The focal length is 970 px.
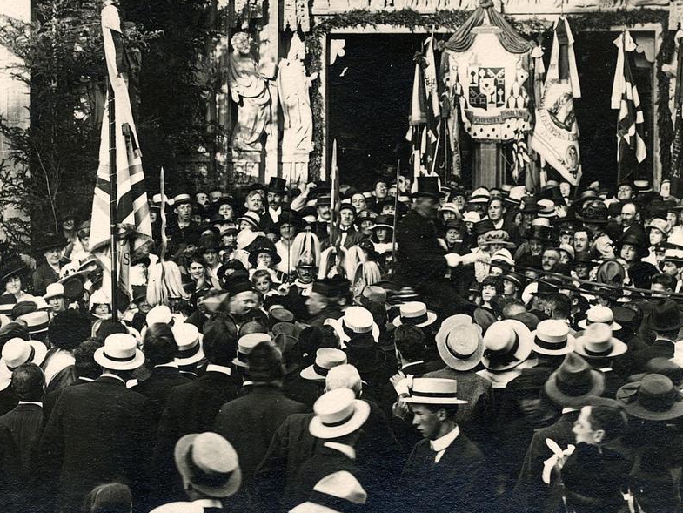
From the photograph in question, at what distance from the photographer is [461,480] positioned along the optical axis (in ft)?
20.3

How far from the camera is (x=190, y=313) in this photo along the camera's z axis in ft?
31.6

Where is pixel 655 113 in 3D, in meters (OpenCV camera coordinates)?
(4.17, -1.89, 12.61)

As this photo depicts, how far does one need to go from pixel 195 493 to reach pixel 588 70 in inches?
331

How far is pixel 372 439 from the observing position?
643 cm

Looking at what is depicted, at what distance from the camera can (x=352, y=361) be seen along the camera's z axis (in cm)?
730

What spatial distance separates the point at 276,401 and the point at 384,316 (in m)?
1.95

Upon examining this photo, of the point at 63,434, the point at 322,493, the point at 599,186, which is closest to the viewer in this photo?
the point at 322,493

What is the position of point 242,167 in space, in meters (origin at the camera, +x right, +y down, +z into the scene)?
(-1.34, -1.21, 13.23)

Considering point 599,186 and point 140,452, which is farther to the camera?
point 599,186

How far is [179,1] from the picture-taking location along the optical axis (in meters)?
12.6

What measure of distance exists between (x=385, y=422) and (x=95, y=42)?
21.0 feet

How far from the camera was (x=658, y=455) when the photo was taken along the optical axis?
620 cm

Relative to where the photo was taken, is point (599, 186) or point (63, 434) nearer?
point (63, 434)

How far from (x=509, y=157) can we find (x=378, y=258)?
9.17 ft

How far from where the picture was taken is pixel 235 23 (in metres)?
13.2

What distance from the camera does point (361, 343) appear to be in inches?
291

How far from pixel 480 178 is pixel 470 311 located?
12.5 feet

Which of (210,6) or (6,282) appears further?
(210,6)

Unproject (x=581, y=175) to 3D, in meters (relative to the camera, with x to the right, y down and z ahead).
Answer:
(3.07, -1.03, 12.21)

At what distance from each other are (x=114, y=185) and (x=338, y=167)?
4596 millimetres

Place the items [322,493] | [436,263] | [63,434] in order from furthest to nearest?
[436,263], [63,434], [322,493]

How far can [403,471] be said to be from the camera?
648 centimetres
